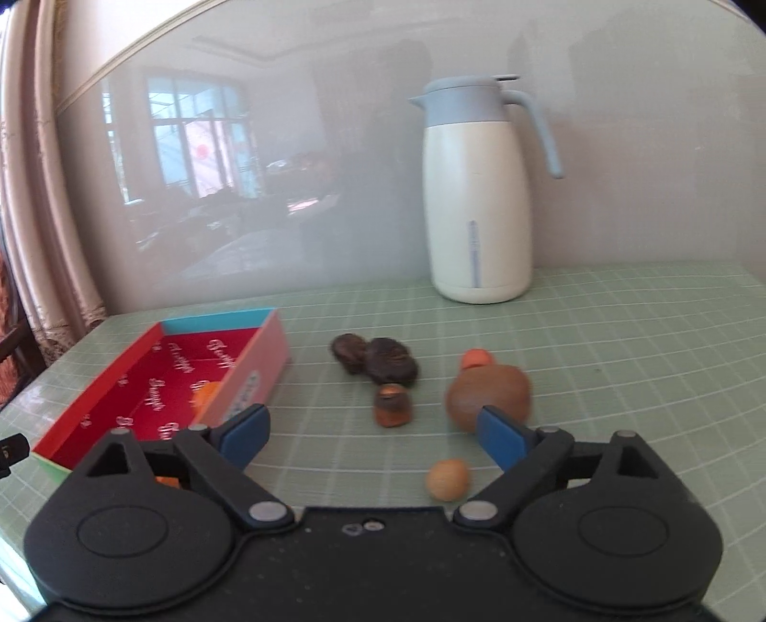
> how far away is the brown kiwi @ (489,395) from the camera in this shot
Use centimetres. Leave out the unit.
21.6
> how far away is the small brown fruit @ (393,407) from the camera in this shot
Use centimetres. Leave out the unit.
25.2
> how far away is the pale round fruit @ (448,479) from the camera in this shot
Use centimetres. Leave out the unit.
18.4
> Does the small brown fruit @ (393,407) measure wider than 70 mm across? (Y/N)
N
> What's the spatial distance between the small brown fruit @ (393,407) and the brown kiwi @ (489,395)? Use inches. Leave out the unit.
2.8
